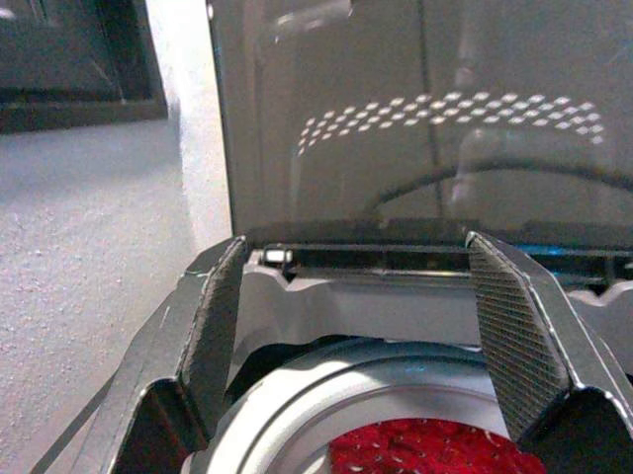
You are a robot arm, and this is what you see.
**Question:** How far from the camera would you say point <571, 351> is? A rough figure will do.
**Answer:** Somewhere near 7 cm.

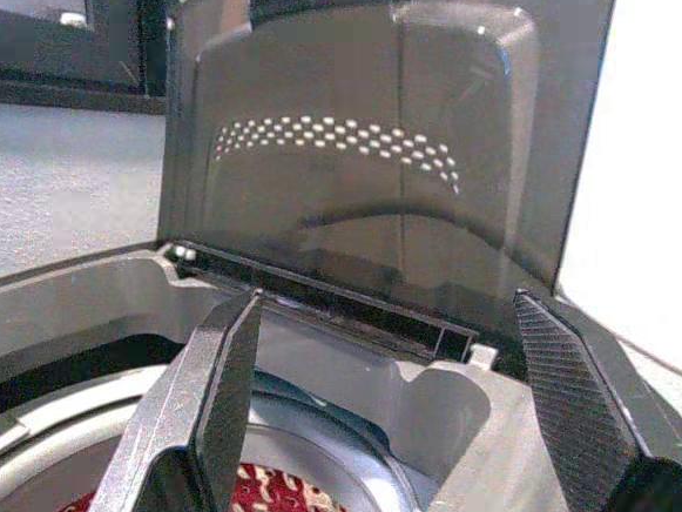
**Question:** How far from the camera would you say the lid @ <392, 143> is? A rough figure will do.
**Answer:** Somewhere near 36 cm.

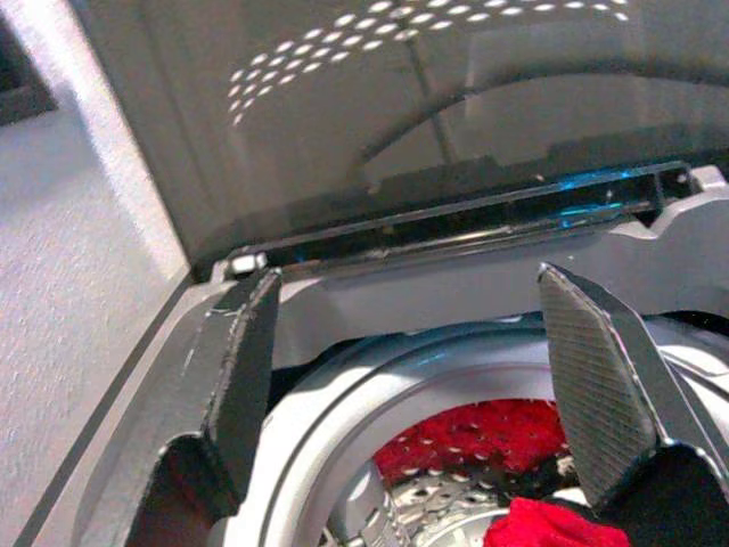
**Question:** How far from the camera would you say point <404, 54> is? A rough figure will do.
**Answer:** Somewhere near 30 cm.

